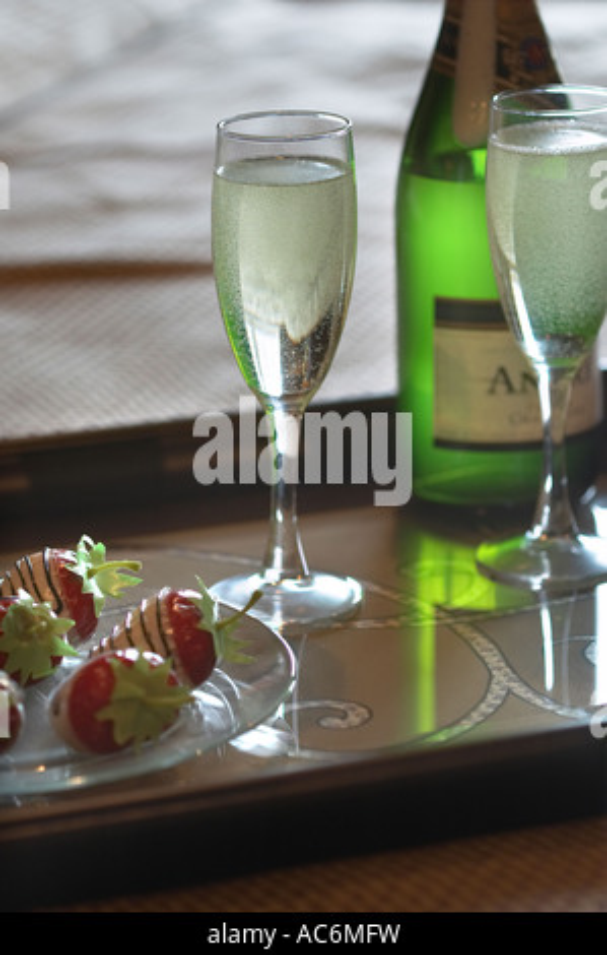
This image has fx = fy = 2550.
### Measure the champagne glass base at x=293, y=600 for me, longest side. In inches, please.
2.4 inches

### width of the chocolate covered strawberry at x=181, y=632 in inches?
1.5 inches

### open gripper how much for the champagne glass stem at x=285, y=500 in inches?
0.4 inches

